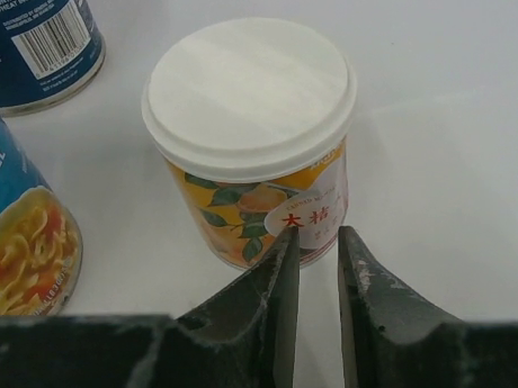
Query: Before I do anything, I need to know how wide the small white-topped can @ 248,101 is.
(1) 12.3 cm (2) 26.6 cm (3) 5.7 cm
Result: 3
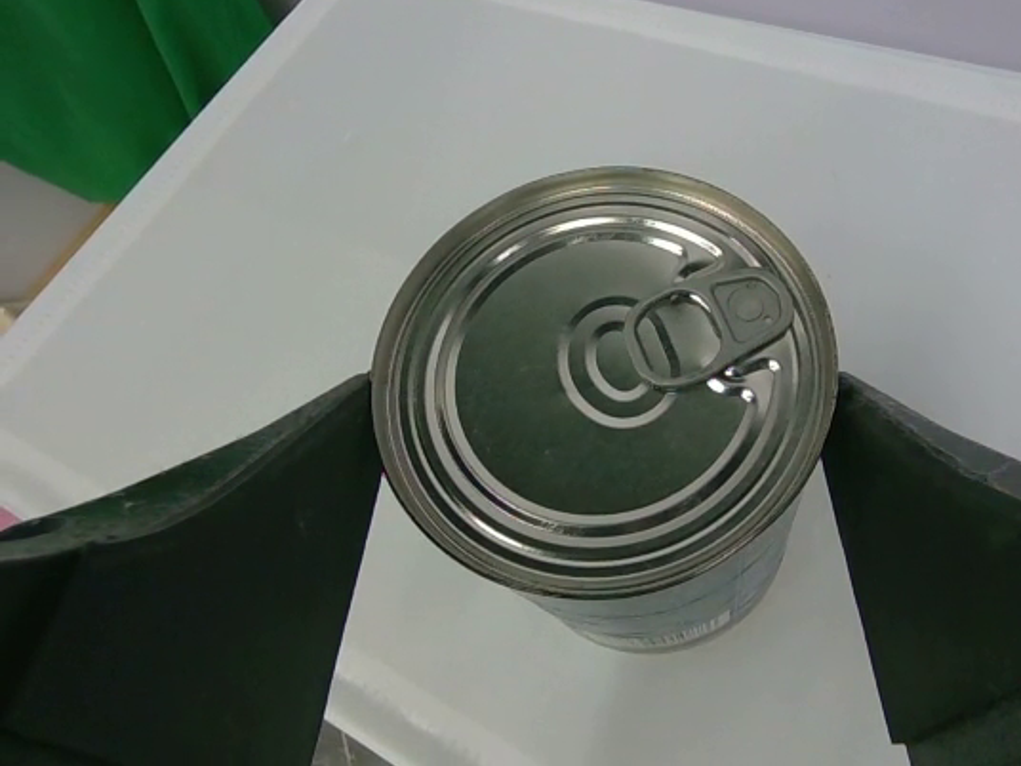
Query: Before I do anything, I need to know how wide the tall can @ 606,359 is.
(1) 28.3 cm (2) 14.8 cm (3) 7.7 cm
Result: 3
